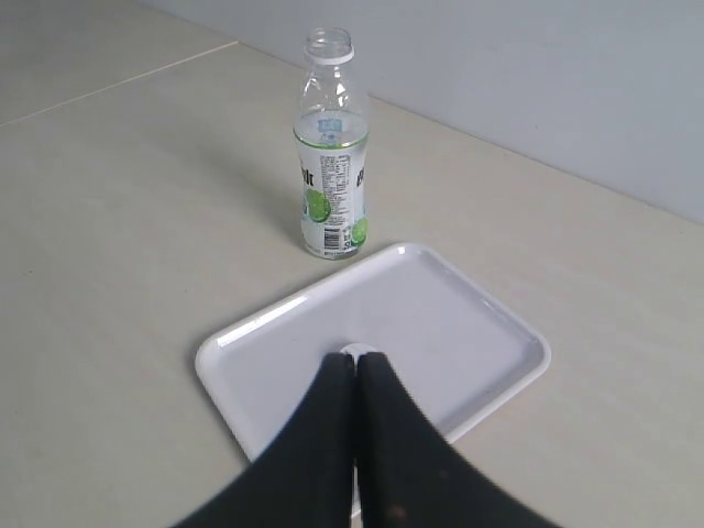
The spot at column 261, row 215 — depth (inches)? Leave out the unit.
24.3
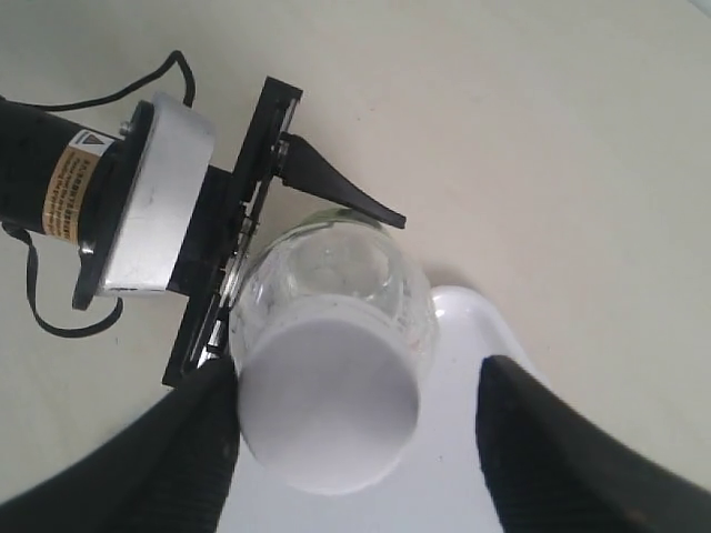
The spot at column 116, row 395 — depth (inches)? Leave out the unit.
13.7
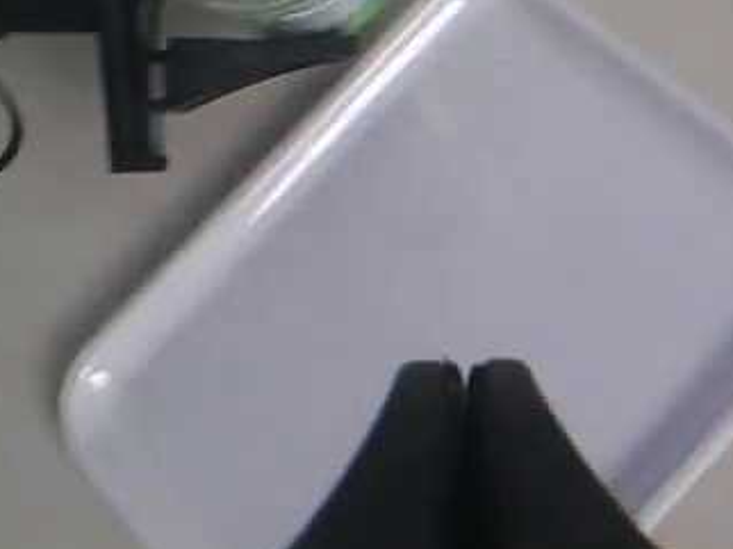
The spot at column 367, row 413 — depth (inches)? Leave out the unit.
16.7
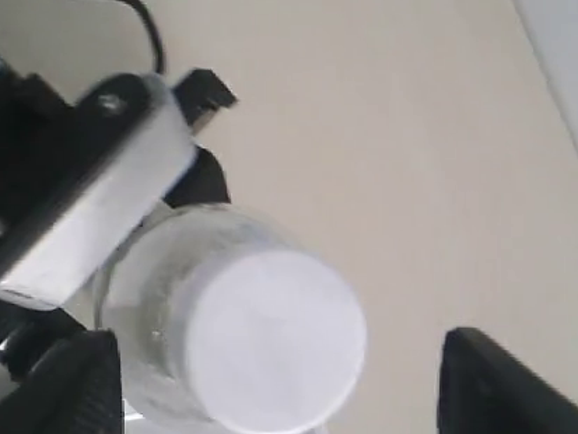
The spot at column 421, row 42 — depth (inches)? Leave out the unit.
17.9
